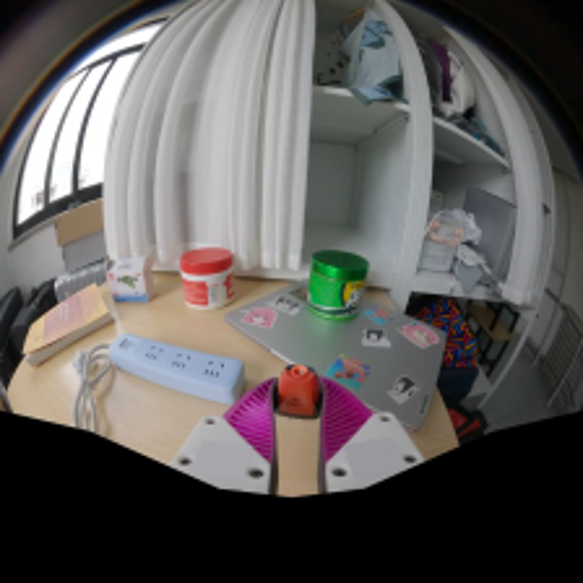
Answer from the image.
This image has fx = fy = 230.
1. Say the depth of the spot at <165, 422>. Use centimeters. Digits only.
17.7
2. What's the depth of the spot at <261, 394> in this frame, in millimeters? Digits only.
115
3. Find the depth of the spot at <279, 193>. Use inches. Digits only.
14.8
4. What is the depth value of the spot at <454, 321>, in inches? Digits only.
24.8
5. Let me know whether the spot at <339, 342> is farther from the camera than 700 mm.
no
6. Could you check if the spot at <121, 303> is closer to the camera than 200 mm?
no
